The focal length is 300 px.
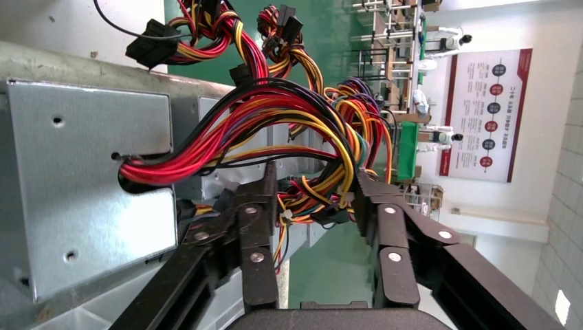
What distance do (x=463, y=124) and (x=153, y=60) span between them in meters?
9.017

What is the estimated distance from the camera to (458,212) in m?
8.281

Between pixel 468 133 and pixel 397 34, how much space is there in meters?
5.325

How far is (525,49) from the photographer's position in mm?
7060

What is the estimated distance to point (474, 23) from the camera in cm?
734.4

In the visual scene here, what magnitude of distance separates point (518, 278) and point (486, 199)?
2.157 meters

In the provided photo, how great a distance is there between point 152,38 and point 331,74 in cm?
330.8

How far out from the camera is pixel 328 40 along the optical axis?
3.138m

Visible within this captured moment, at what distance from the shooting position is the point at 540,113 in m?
7.169

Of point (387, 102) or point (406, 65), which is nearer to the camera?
point (406, 65)

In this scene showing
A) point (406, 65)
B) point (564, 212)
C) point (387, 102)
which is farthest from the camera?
point (564, 212)

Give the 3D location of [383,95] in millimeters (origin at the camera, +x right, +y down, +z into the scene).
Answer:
(1543, -1237, 5111)

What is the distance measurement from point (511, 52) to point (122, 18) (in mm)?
9101

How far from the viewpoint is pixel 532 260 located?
7526 millimetres

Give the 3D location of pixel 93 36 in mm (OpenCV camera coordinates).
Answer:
(-267, -176, 396)

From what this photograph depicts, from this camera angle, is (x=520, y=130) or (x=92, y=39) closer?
(x=92, y=39)

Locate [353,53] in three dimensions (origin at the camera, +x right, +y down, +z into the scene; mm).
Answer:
(775, -1492, 3899)

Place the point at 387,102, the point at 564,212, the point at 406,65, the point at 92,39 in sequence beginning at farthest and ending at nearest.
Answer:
the point at 564,212 > the point at 387,102 > the point at 406,65 > the point at 92,39

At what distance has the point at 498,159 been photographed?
7703 millimetres

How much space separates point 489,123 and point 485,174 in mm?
1338

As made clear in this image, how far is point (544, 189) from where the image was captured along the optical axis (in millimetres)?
7386

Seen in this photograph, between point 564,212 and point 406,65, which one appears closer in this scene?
point 406,65

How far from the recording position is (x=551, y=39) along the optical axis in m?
6.837
